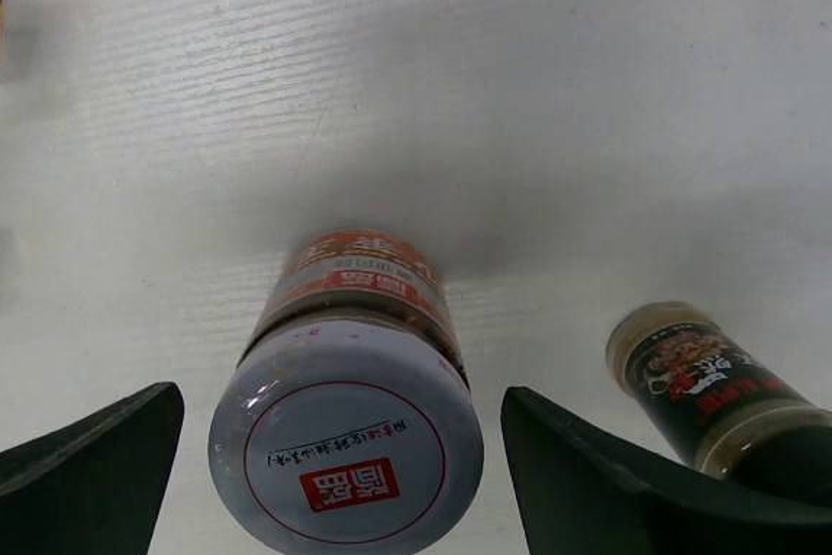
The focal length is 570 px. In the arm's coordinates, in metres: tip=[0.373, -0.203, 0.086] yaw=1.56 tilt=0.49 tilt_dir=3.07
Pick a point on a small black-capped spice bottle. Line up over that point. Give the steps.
Small black-capped spice bottle: at (737, 423)
Spot straight below the gripper: (341, 395)
Error right in the image ≈ 0.103 m
Error up in the image ≈ -0.006 m
Image right, in the arm's axes = (cos(yaw), sin(yaw)) = (cos(1.56), sin(1.56)) = (0.011, 1.000)
Image up, in the arm's axes = (-sin(yaw), cos(yaw)) = (-1.000, 0.011)
Move = error right × image right + error up × image up = 0.103 × (0.011, 1.000) + (-0.006) × (-1.000, 0.011) = (0.007, 0.103) m
Goal = tip + move = (0.373, -0.203) + (0.007, 0.103) = (0.380, -0.100) m
Distance to move = √(0.007² + 0.103²) = 0.103 m
Lined up before moving (within 0.02 m)? 0.103 ≥ 0.02, so no
